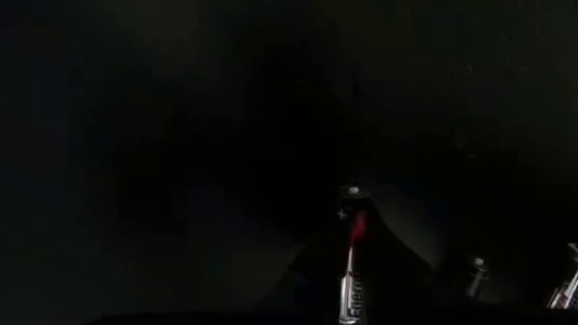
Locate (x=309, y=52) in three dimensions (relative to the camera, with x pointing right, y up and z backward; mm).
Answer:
(6, 29, -95)

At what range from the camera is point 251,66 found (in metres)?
0.095

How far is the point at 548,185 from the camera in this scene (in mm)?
106

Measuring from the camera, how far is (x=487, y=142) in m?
0.102

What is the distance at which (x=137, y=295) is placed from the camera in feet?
0.371

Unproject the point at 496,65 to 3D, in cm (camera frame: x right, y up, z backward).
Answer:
(5.9, 2.7, -9.7)

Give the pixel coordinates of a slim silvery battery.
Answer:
[349, 290]

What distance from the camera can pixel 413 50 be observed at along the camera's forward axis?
3.74 inches

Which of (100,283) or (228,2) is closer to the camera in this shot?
(228,2)

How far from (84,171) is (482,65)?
0.379 ft

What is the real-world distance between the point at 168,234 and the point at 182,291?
0.067 ft

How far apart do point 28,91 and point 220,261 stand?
0.069 meters

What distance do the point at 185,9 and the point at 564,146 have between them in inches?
4.59

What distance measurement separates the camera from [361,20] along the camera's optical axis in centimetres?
9.3

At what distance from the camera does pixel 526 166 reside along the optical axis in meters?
0.104

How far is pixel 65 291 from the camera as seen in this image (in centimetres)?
11.2
